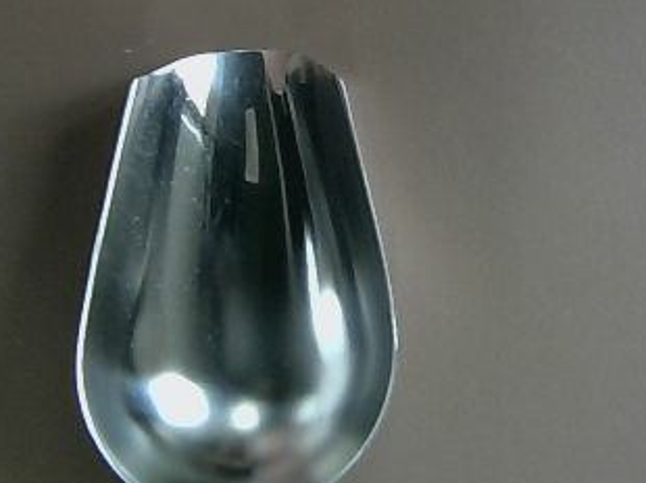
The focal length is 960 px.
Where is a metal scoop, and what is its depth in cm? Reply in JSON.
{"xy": [238, 338], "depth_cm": 30.2}
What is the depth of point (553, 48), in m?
0.332
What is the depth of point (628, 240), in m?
0.331
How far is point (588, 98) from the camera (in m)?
0.331
